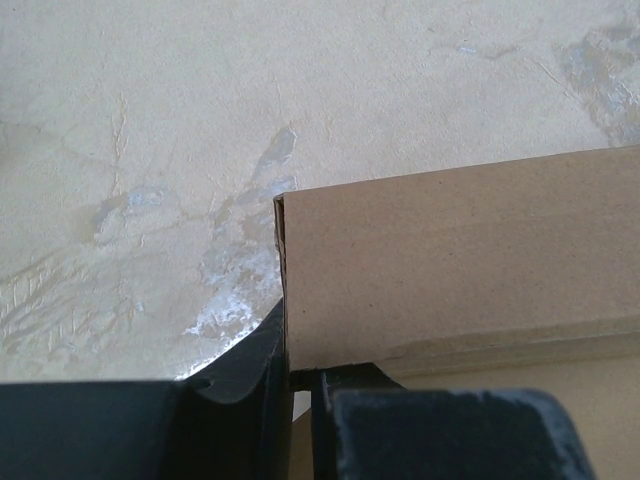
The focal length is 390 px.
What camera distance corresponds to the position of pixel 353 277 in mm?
91

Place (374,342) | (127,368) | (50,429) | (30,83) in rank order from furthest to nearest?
(30,83) → (127,368) → (374,342) → (50,429)

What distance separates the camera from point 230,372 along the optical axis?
80mm

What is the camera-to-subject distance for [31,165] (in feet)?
0.72

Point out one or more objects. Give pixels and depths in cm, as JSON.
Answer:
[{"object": "cardboard panel", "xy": [450, 270], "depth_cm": 8.9}]

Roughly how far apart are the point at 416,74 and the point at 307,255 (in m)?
0.16

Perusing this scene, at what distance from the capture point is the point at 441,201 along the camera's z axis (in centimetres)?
9.9

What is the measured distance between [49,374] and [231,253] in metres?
0.11

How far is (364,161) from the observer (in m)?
0.20

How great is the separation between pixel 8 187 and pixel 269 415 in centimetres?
22.2

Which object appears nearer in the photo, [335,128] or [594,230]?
[594,230]

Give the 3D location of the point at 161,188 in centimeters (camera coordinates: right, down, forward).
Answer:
(-8.9, -2.9, 20.9)

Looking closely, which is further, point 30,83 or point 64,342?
point 30,83

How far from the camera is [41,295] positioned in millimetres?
201

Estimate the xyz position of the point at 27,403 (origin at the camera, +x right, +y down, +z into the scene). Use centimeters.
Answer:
(-2.5, 1.3, 3.2)

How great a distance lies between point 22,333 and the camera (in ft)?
0.65

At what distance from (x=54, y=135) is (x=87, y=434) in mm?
248

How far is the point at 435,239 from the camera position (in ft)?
0.31
